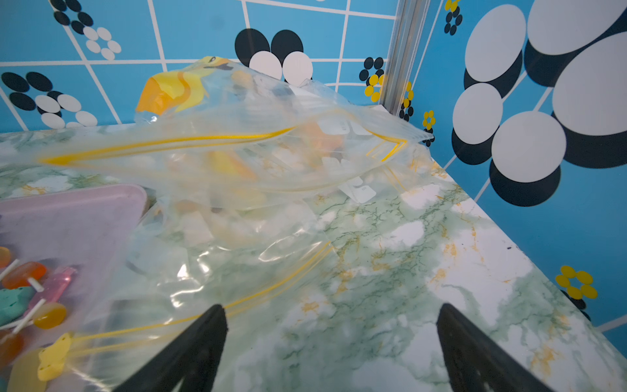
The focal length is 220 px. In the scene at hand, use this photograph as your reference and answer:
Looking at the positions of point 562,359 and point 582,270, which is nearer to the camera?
point 562,359

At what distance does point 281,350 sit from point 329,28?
0.439 m

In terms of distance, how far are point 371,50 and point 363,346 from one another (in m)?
0.452

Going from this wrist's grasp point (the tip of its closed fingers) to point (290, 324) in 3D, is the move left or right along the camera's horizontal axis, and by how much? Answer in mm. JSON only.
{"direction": "left", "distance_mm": 27}

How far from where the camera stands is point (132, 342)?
147 millimetres

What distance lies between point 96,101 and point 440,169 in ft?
1.759

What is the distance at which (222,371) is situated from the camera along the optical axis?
143 mm

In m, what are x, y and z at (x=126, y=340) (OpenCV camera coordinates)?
(-0.134, 0.093, 0.147)

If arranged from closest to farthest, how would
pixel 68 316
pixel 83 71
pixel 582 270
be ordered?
pixel 68 316 → pixel 582 270 → pixel 83 71

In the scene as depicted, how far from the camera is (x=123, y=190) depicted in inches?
9.18

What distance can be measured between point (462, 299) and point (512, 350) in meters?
0.041

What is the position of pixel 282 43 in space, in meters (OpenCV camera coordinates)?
(-0.074, -0.239, 0.377)

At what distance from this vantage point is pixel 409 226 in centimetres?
23.8

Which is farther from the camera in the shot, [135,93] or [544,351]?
[135,93]

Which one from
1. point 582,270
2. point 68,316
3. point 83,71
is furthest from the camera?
point 83,71

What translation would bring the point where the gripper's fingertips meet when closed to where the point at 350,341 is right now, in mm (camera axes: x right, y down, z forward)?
(17, 52, 66)

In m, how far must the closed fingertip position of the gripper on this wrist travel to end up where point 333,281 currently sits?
0.098

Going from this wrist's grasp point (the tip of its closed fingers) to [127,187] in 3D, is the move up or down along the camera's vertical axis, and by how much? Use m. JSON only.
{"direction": "up", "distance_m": 0.055}

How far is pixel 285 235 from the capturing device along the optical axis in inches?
8.50

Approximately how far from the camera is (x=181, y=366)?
0.068m

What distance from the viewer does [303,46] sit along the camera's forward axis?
1.274 ft

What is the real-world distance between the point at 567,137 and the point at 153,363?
35.1 cm

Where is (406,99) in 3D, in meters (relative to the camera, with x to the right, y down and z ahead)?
(0.166, -0.176, 0.450)

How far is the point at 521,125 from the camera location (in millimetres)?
262

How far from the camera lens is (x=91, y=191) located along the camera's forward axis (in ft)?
0.743

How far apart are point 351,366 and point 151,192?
0.820 ft

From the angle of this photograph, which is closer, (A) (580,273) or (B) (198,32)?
(A) (580,273)
